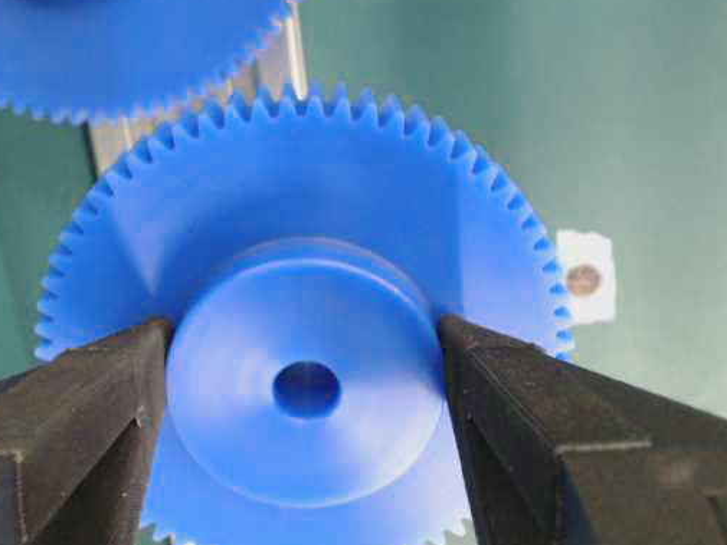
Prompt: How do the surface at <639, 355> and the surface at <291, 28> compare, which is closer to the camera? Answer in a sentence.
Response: It looks like the surface at <291, 28> is nearer.

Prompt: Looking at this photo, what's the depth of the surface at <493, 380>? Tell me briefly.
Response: About 0.129 metres from the camera.

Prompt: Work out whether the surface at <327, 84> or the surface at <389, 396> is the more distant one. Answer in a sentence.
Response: That's the surface at <327, 84>.

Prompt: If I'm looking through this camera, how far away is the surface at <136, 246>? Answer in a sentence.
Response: That's 0.163 metres.

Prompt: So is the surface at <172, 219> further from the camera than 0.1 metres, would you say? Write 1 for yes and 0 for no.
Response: 1

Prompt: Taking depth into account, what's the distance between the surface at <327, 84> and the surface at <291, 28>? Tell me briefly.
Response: ~0.032 metres

